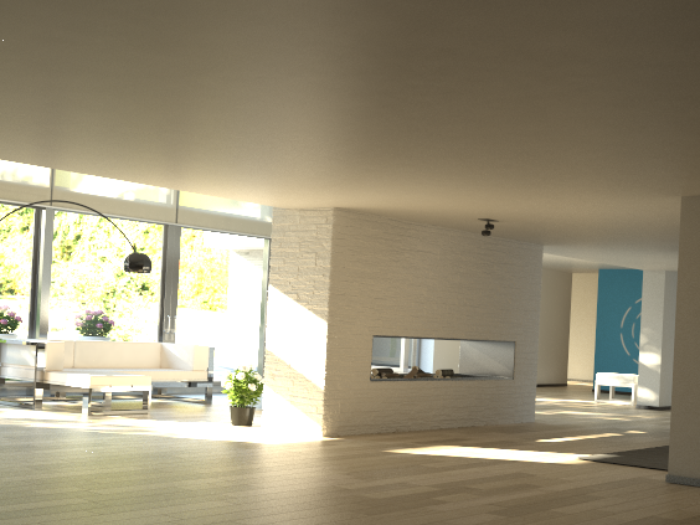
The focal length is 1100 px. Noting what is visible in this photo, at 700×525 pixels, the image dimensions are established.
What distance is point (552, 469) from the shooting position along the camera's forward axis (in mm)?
7920

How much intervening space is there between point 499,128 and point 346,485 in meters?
2.38

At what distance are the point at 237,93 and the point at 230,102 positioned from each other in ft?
0.67

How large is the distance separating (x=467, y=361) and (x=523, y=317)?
2.61 ft

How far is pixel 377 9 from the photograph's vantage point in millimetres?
3510

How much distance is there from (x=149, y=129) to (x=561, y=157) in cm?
228

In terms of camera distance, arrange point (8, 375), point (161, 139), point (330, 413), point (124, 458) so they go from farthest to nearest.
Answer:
point (8, 375), point (330, 413), point (124, 458), point (161, 139)

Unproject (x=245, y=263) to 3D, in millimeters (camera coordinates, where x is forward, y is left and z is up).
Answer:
(14450, 1382, -17)

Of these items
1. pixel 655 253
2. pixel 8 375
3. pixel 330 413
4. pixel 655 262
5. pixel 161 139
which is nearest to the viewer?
pixel 161 139

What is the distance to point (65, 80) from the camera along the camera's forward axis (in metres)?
4.74

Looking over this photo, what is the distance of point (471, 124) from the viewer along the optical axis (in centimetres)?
538

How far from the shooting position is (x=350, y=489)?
638 cm

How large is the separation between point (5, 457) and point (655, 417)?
9382 mm

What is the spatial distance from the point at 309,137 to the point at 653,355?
35.5 ft

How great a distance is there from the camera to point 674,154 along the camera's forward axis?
19.6ft

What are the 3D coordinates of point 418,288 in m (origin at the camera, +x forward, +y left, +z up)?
(10.38, -0.64, -0.25)

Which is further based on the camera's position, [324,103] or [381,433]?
[381,433]

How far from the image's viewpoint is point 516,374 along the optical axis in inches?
467

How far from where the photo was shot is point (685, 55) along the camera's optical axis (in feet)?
12.9

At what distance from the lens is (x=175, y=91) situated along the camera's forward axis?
16.0 feet

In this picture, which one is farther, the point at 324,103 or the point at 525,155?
the point at 525,155

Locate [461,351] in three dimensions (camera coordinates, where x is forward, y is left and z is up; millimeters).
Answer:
(12251, -1227, -993)

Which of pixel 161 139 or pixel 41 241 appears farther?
pixel 41 241
